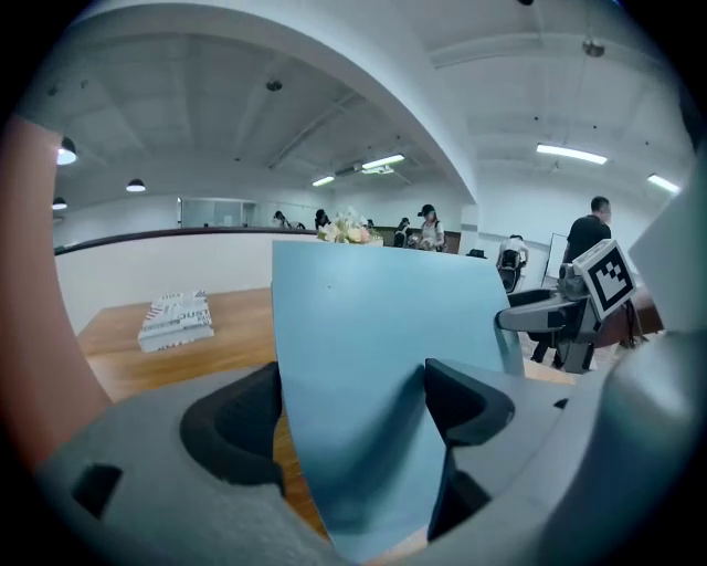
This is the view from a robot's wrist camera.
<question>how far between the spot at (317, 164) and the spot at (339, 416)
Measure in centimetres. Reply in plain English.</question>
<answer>The spot at (339, 416) lies at a distance from the spot at (317, 164) of about 608.5 centimetres.</answer>
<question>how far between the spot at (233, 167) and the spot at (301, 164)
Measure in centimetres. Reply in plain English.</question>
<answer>The spot at (301, 164) lies at a distance from the spot at (233, 167) of about 218.1 centimetres.</answer>
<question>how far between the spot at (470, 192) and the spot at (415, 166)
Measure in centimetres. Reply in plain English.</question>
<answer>The spot at (415, 166) lies at a distance from the spot at (470, 192) of about 200.1 centimetres.</answer>
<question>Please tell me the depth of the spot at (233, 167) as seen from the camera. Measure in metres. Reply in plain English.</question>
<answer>From the viewpoint of this photo, the spot at (233, 167) is 3.968 metres away.</answer>
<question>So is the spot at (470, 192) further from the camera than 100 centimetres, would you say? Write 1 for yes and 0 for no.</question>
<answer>1</answer>
